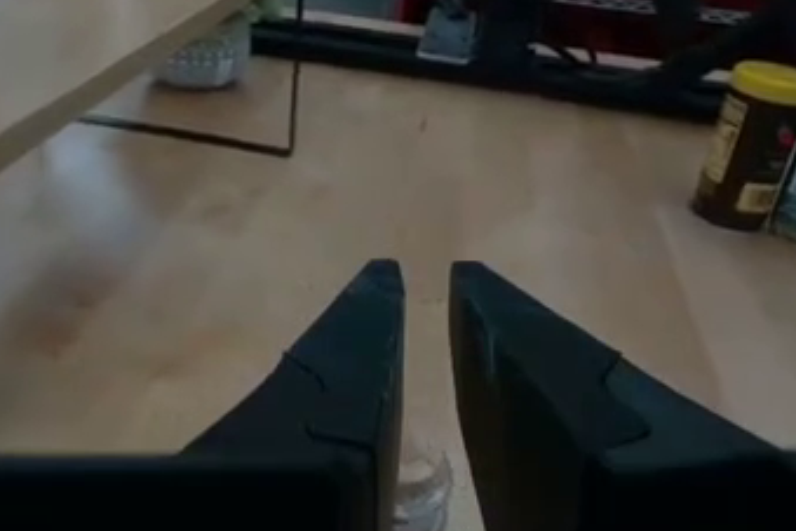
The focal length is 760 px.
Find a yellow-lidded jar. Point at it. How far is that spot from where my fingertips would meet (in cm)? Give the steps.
Where the fingertips would meet: pixel (427, 298), depth ≈ 11.0 cm
Yellow-lidded jar: pixel (771, 90), depth ≈ 46.4 cm
Ahead = object depth - fingertip depth = 46.4 - 11.0 = 35.4 cm
Right of the fingertips ≈ 24.4 cm
Down from the fingertips ≈ -6.5 cm
Total distance = sqrt(ahead^2 + right^2 + down^2) = sqrt(35.4^2 + 24.4^2 + (-6.5)^2) = 43.5 cm
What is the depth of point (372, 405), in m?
0.065
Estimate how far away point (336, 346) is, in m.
0.077
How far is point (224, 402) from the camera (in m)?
0.321
